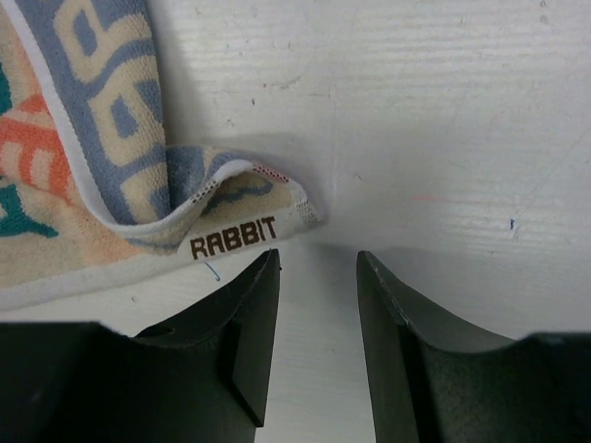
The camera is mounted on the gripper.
Hey, is the patterned towel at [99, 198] within 20 cm of your fingertips right now? (Y/N)

Y

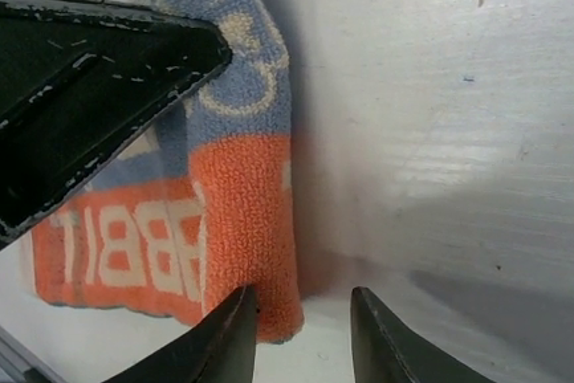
Hey, is the patterned towel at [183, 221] within 18 cm of your fingertips right now? (Y/N)

Y

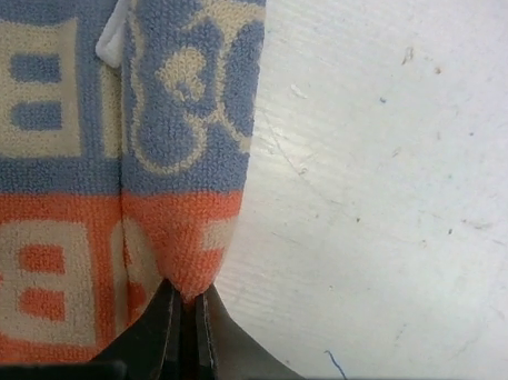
Hey, is the patterned towel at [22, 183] within 10 cm of your fingertips right now? (Y/N)

Y

